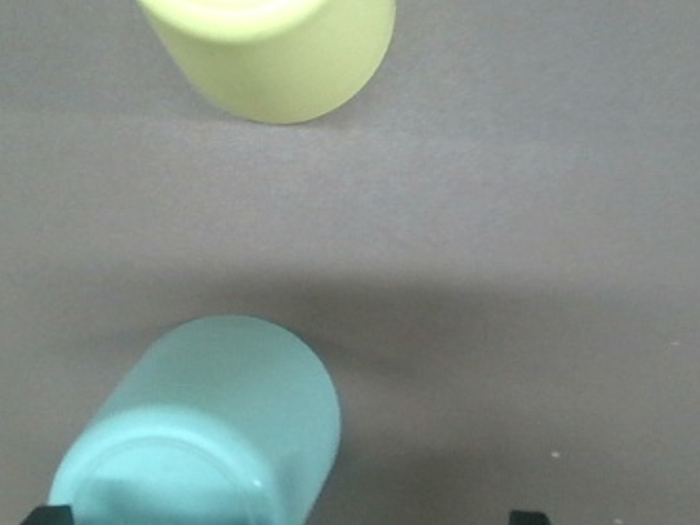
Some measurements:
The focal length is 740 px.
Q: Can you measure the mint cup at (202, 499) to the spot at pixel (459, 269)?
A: 12.0 centimeters
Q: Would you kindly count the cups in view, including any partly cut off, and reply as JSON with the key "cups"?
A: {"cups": 2}
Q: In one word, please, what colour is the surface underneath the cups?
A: Grey
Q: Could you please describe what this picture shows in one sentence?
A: A yellow-green cup and a mint-blue cup rest on a plain grey surface, with small dark gripper tips visible at the bottom edge.
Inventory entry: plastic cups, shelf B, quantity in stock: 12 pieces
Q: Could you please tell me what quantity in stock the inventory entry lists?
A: 12 pieces
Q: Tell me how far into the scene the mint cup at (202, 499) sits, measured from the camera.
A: 15.7 centimeters
